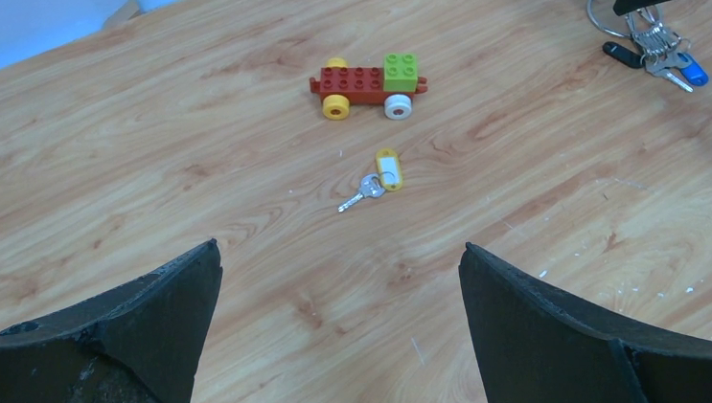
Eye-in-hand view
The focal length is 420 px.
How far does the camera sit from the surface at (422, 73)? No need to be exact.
46 cm

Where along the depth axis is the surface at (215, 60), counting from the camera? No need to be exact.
47 cm

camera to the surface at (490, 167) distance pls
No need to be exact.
41 cm

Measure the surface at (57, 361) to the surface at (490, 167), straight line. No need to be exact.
40 cm

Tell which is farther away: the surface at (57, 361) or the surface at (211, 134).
The surface at (211, 134)

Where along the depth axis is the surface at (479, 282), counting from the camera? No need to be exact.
13 cm

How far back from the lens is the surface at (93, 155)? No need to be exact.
42 cm

